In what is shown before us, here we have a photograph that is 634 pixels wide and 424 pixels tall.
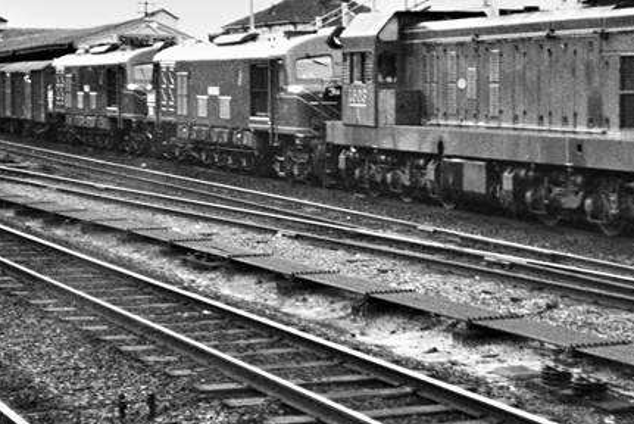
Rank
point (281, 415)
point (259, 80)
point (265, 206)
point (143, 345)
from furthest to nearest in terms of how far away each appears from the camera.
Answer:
point (259, 80), point (265, 206), point (143, 345), point (281, 415)

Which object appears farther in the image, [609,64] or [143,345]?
[609,64]

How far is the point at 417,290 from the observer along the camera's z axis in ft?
43.9

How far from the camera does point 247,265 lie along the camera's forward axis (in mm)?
15224

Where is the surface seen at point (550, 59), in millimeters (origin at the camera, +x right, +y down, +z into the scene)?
(3651, -2375, 18916)

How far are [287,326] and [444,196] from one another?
35.5 feet

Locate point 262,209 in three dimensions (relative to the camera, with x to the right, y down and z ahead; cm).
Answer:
(-97, -4, 2178)

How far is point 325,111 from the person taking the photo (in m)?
26.8

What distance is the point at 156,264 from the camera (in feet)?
53.2

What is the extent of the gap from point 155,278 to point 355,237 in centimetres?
402

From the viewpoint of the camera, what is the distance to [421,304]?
39.7 ft

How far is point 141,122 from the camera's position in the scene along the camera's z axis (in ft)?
124

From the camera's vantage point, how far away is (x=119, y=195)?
25.1m

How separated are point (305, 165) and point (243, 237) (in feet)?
30.5

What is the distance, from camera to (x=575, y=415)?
8550 mm

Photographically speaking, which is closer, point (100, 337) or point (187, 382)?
point (187, 382)

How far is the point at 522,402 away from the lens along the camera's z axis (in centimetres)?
893

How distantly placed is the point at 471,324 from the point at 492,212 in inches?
419

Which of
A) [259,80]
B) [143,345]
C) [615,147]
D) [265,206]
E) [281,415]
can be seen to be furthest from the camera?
[259,80]

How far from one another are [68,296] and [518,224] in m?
8.41

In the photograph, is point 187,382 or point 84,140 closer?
point 187,382

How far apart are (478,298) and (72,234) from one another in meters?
8.46

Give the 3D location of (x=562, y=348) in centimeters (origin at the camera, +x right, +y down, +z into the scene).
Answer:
(210, 116, 1048)
